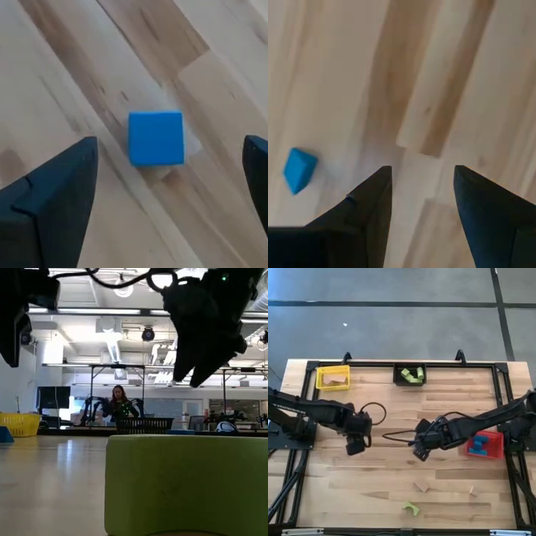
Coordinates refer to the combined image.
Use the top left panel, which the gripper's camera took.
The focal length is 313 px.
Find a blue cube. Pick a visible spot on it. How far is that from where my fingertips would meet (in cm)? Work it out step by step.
Where the fingertips would meet: pixel (175, 149), depth ≈ 10.9 cm
Blue cube: pixel (156, 138), depth ≈ 17.5 cm
Ahead = object depth - fingertip depth = 17.5 - 10.9 = 6.6 cm
Right of the fingertips ≈ -0.4 cm
Down from the fingertips ≈ 0.5 cm
Straight-line distance = √(ahead² + right² + down²) = √(6.6² + (-0.4)² + 0.5²) = 6.6 cm
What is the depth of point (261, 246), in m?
0.195
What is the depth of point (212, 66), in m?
0.213
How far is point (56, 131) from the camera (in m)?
0.205
